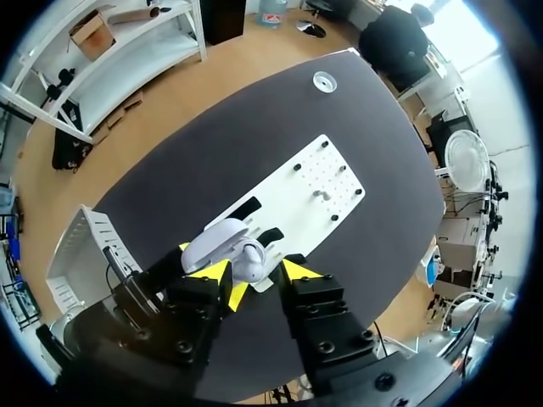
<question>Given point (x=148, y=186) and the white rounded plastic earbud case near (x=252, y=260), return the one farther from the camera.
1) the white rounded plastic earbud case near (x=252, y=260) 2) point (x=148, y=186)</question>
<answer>2</answer>
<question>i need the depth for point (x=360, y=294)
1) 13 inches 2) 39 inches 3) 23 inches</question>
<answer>1</answer>
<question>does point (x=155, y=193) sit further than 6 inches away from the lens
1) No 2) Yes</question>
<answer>2</answer>
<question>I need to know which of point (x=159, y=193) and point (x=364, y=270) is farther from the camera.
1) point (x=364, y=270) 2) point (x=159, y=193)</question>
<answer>1</answer>
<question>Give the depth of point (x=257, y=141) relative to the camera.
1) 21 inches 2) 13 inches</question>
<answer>2</answer>
